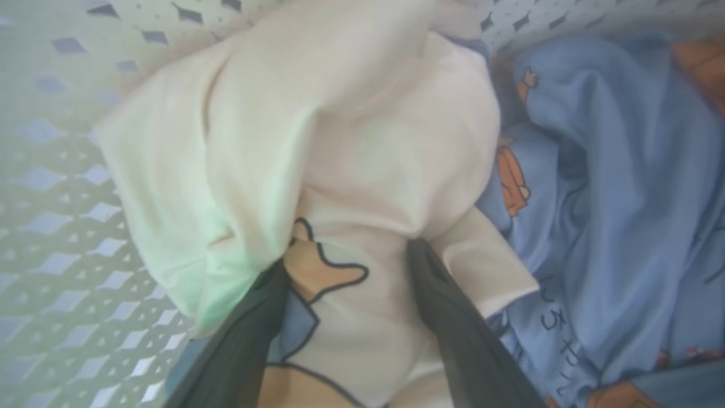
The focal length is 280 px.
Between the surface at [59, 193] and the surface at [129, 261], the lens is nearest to the surface at [59, 193].
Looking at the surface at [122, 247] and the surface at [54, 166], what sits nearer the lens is the surface at [54, 166].
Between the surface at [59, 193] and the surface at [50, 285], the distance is 3 cm.
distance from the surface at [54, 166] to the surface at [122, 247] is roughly 4 cm
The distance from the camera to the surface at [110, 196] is 11 cm.
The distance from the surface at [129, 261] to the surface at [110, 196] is 3 cm.
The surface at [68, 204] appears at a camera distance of 9 cm.
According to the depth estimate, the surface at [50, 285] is 9 cm from the camera.
